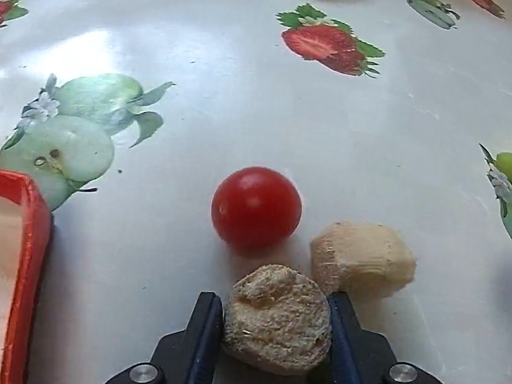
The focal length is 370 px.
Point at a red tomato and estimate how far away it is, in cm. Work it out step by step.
Location: (255, 210)
Edge pixels: (216, 232), (293, 186)
Apparent size = sqrt((293 - 216)^2 + (232 - 186)^2) = 90 px
Actual size ≈ 3.2 cm
Depth = focal length * actual size / apparent size = 370 * 3.2 / 90 = 13.2 cm
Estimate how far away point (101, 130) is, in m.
0.163
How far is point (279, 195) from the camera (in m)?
0.129
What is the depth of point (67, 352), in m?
0.109
